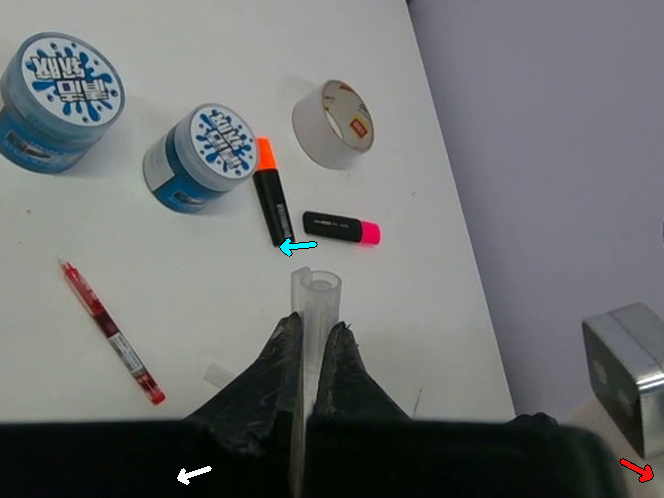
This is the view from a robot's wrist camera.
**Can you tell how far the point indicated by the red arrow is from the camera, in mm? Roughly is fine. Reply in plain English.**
Seen from the camera, the point indicated by the red arrow lies at a depth of 170 mm.

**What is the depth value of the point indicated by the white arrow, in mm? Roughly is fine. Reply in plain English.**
The point indicated by the white arrow appears at a camera distance of 39 mm.

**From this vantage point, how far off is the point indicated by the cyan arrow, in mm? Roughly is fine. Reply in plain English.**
The point indicated by the cyan arrow sits 504 mm from the camera.

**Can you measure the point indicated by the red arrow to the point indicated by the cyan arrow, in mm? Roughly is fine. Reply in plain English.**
The actual distance between the point indicated by the red arrow and the point indicated by the cyan arrow is close to 377 mm.

